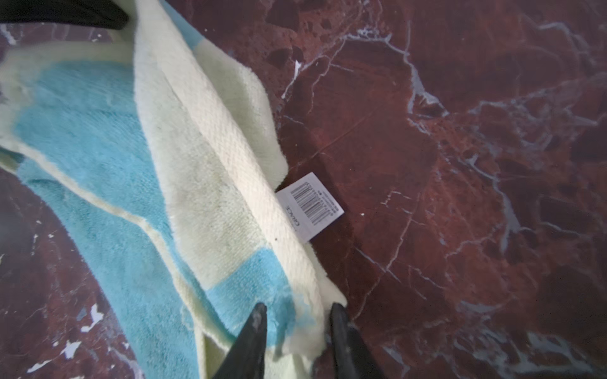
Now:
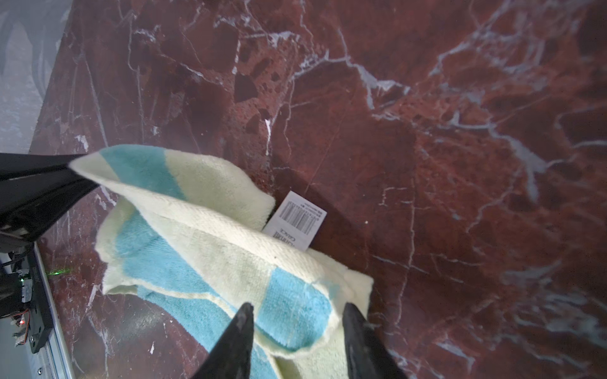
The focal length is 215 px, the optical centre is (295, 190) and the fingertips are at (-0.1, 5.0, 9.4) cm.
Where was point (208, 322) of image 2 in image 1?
[122, 255]
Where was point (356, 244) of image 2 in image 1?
[343, 231]
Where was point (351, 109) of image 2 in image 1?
[390, 102]
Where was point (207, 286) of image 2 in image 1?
[151, 212]
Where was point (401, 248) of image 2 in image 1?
[385, 250]
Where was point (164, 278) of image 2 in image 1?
[86, 171]
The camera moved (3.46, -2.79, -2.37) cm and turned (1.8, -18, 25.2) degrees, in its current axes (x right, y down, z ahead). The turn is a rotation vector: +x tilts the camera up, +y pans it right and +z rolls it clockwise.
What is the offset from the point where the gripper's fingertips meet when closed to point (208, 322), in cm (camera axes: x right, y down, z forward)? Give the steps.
Match in image 1: (122, 255)
Lens distortion: small
Corrected for the turn = (122, 255) rotated by (-1.8, 18, -25.2) degrees = (247, 297)
Parallax in x = 247 - 208 = 39 px
Pixels from centre = 247 - 295 = -48 px
Depth = (focal length * move right - pixels from centre * move ahead) / parallax = (215 * 3.46 - (-48) * (-2.37)) / 39 = (743.9 - 113.76) / 39 = 630.14 / 39 = 16.2 cm
Right of the camera ≈ -6.6 cm
Down from the camera ≈ 9.3 cm
Offset = (right, down, depth) - fingertips = (-6.6, 9.3, 16.2) - (-0.1, 5.0, 9.4) = (-6.5, 4.3, 6.8) cm
Between the fingers? no
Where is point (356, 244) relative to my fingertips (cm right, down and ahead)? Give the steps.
Match in image 1: (343, 231)
Lens distortion: small
Corrected for the turn = (343, 231) rotated by (-1.8, 18, -25.2) degrees = (438, 200)
Parallax in x = 438 - 356 = 82 px
Pixels from centre = 438 - 295 = 143 px
Depth = (focal length * move right - pixels from centre * move ahead) / parallax = (215 * 3.46 - 143 * (-2.37)) / 82 = (743.9 - (-338.91)) / 82 = 1082.81 / 82 = 13.2 cm
Right of the camera ≈ 3.7 cm
Down from the camera ≈ 3.1 cm
Offset = (right, down, depth) - fingertips = (3.7, 3.1, 13.2) - (-0.1, 5.0, 9.4) = (3.8, -1.9, 3.8) cm
Between the fingers? no
